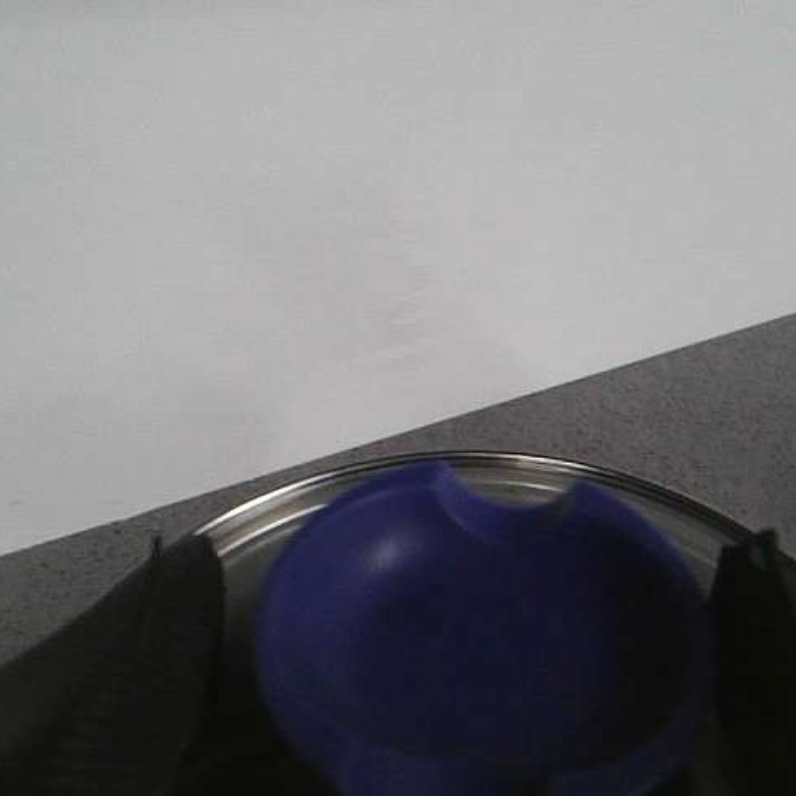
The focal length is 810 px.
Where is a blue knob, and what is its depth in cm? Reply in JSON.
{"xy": [460, 645], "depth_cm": 11.2}
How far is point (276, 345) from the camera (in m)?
0.380
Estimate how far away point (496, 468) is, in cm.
19.5
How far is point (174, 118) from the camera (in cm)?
31.1
